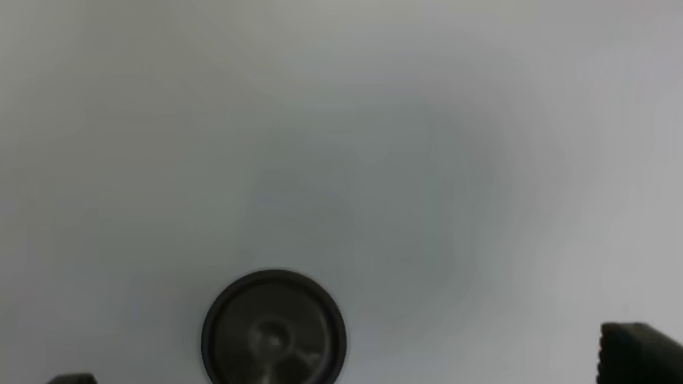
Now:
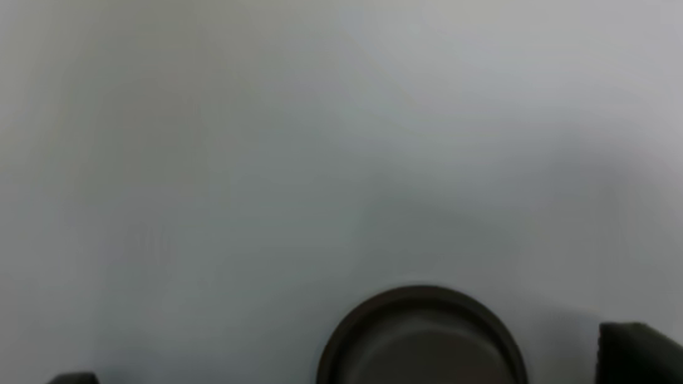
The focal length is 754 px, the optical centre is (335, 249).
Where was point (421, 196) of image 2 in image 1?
[285, 212]
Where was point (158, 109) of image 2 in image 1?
[110, 139]
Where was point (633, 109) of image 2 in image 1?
[427, 168]
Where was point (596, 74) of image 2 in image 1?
[406, 143]
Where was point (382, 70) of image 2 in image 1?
[266, 127]
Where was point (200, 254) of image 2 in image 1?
[130, 238]
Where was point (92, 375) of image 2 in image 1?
on the gripper
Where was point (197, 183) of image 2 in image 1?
[132, 191]
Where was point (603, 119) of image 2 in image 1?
[408, 172]
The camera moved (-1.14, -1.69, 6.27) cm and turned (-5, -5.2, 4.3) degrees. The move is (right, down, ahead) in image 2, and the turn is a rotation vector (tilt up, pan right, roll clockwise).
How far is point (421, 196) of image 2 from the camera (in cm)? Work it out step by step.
Match in image 1: (285, 212)
Lens distortion: small
Corrected for the turn = (285, 212) rotated by (5, 5.2, -4.3) degrees = (348, 147)
Shift in x = 348 − 421 = -73 px
Pixels from centre = 348 − 335 = 13 px
Depth = (focal length × move right − pixels from centre × move ahead) / shift = (754 × (-1.14) − 13 × 6.27) / (-73) = (-859.56 − 81.51) / (-73) = -941.07 / (-73) = 12.9 cm
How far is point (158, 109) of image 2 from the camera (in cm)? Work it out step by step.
Match in image 1: (110, 139)
Lens distortion: small
Corrected for the turn = (110, 139) rotated by (5, 5.2, -4.3) degrees = (170, 89)
Shift in y = 89 − 109 = -20 px
Pixels from centre = 89 − 249 = -160 px
Depth = (focal length × move down − pixels from centre × move ahead) / shift = (754 × (-1.69) − (-160) × 6.27) / (-20) = (-1274.26 − (-1003.2)) / (-20) = -271.06 / (-20) = 13.6 cm
